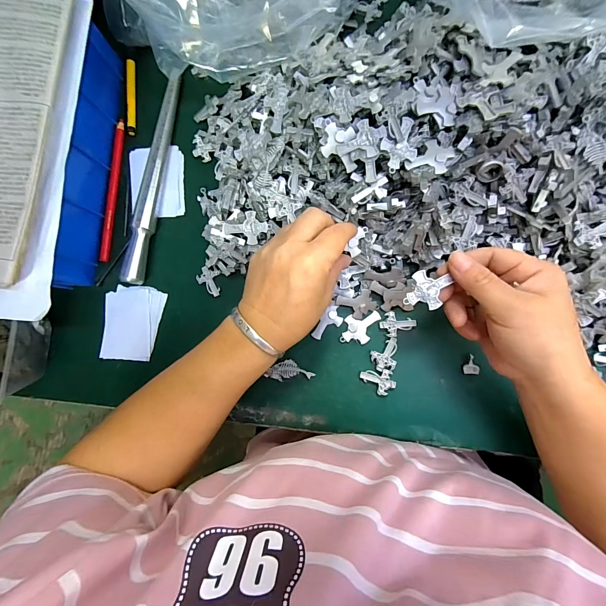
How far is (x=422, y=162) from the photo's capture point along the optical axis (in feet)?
0.877

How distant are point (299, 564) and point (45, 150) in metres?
0.345

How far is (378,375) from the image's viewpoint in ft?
1.016

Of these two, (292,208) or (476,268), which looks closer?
(476,268)

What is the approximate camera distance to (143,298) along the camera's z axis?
13.41 inches

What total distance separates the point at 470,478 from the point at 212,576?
180 mm

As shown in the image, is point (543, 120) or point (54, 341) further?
point (54, 341)

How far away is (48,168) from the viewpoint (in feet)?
0.858

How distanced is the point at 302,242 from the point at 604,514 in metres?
0.283

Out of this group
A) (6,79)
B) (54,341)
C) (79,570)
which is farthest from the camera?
(54,341)

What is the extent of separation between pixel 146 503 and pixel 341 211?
264 millimetres

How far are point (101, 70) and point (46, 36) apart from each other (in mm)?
74

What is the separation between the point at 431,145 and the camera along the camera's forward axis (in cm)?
27.0

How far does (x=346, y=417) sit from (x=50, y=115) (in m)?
0.377

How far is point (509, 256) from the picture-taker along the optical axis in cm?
22.7

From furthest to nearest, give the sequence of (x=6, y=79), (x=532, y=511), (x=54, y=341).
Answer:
(x=54, y=341) → (x=6, y=79) → (x=532, y=511)

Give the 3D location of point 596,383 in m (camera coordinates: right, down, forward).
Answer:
(0.194, 0.053, 0.207)

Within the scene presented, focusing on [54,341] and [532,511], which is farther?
[54,341]

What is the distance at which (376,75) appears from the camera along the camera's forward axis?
26.4 cm

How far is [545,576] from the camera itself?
0.153 m

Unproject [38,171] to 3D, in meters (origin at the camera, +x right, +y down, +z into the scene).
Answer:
(-0.217, -0.108, 0.257)

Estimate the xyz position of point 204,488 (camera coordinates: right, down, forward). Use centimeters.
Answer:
(-7.2, 13.4, 22.7)

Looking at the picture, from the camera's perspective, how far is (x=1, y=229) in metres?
0.250
